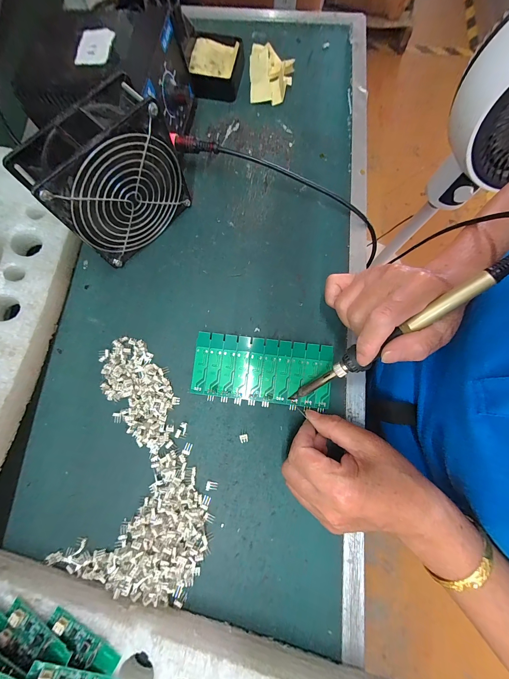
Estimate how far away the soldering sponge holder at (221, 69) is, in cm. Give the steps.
Endpoints: (216, 34), (216, 100)
True size ≈ 8.5 cm
Size in the image = 100 - 34 = 66 px
Focal length ≈ 270 px
Depth = focal length · true size / size in the image = 270 · 8.5 / 66 = 34.8 cm
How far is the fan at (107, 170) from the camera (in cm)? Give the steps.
Endpoints: (54, 117), (165, 230)
True size ≈ 15.0 cm
Size in the image = √((165 - 54)² + (230 - 117)²) = 158 px
Depth = focal length · true size / size in the image = 270 · 15.0 / 158 = 25.6 cm
